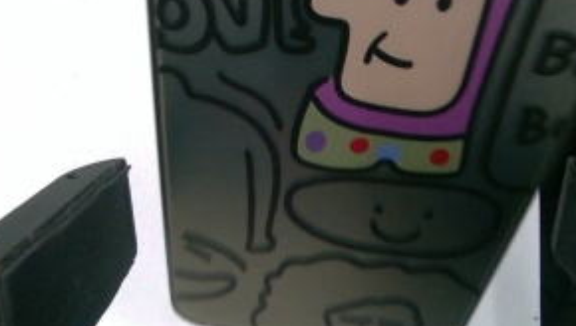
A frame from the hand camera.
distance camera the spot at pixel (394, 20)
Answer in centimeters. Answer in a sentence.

The camera sees the spot at pixel (394, 20) at a depth of 7.0 cm.

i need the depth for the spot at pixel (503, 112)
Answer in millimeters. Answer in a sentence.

Measured from the camera, the spot at pixel (503, 112) is 78 mm away.

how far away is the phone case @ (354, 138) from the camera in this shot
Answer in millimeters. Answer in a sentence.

Looking through the camera, the phone case @ (354, 138) is about 84 mm away.

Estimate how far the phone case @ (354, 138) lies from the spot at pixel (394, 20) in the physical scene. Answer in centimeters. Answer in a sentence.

Measured point to point, the spot at pixel (394, 20) and the phone case @ (354, 138) are 2.4 cm apart.

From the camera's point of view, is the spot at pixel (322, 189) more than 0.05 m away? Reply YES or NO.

YES

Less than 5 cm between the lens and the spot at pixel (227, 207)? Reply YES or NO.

NO

